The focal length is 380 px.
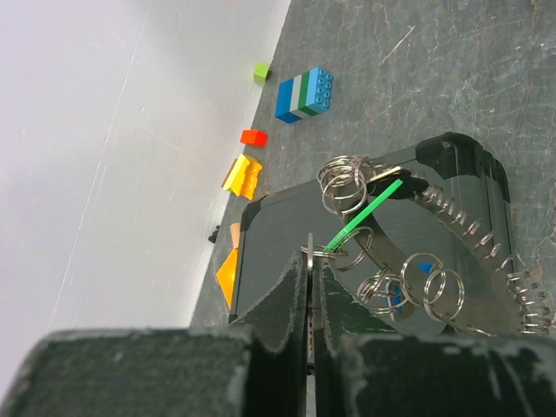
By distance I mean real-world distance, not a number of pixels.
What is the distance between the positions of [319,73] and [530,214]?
14.86 inches

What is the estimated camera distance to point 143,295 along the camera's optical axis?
29.47 inches

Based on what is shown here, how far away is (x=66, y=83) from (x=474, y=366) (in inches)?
27.70

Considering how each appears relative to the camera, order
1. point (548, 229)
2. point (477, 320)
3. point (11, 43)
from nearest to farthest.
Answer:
1. point (477, 320)
2. point (548, 229)
3. point (11, 43)

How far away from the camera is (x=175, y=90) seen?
0.701 m

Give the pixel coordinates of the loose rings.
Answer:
(433, 287)

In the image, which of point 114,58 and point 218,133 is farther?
point 218,133

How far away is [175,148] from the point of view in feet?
2.375

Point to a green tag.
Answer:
[366, 214]

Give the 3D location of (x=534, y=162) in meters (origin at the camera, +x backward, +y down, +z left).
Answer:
(-0.346, -0.045, -0.254)

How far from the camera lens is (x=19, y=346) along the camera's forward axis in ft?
2.124

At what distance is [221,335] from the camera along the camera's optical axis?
1.35 inches

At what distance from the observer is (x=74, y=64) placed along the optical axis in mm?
611

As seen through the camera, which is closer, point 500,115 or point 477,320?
point 477,320

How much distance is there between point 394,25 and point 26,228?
0.638m

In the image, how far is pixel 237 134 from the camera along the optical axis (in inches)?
30.92

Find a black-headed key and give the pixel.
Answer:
[409,184]

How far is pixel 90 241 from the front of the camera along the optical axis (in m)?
0.676

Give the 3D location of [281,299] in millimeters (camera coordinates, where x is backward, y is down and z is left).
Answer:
(-95, 23, -1)

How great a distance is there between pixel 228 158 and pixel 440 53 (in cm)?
45.9
